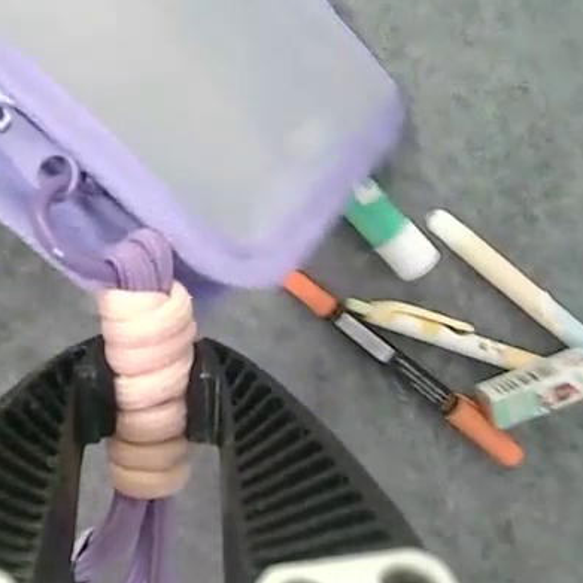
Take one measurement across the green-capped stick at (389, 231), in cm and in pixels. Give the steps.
True size ~ 1.9 cm
Opposite edges: (373, 247), (406, 217)
Apparent size = sqrt((406 - 373)**2 + (247 - 217)**2) = 45 px
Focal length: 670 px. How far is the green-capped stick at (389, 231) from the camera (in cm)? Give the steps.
Distance from the camera = focal length * true size / apparent size = 670 * 1.9 / 45 = 28.3 cm
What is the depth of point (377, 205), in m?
0.295
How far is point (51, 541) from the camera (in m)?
0.087
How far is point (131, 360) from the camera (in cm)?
11.8
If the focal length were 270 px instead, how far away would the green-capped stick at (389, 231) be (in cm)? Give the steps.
Distance from the camera = focal length * true size / apparent size = 270 * 1.9 / 45 = 11.4 cm
